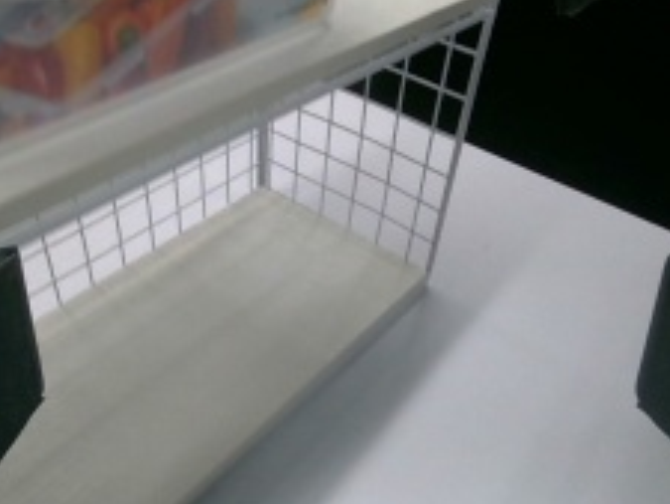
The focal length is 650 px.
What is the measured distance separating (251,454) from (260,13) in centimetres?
21.9

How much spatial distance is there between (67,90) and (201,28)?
0.051 m

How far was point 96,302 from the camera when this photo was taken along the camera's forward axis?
39.0 cm

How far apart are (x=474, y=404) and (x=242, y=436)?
140 mm

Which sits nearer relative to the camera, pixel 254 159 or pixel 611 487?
pixel 611 487

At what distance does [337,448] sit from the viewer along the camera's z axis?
0.345 m

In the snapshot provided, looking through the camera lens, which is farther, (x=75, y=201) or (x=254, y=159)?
(x=254, y=159)

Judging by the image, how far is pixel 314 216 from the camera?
485 millimetres

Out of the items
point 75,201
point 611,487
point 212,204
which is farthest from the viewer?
point 212,204

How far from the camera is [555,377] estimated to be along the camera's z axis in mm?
404

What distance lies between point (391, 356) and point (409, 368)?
1.3 centimetres

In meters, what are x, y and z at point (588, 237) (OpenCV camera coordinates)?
(0.198, -0.011, 0.523)

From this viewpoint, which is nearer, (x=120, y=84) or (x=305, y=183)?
(x=120, y=84)

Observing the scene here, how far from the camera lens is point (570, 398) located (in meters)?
0.392

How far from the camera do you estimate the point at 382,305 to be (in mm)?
415

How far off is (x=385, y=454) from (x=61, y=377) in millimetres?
183

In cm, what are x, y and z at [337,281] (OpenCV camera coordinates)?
(0.1, 2.0, 42.8)

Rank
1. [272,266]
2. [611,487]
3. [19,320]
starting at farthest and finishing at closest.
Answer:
1. [272,266]
2. [611,487]
3. [19,320]

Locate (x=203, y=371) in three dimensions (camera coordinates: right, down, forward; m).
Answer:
(-0.074, 0.067, 0.358)

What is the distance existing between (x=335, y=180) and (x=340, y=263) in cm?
11.7

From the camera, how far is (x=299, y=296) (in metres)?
0.414

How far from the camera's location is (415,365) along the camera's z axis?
398mm

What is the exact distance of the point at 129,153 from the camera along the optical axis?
0.600ft
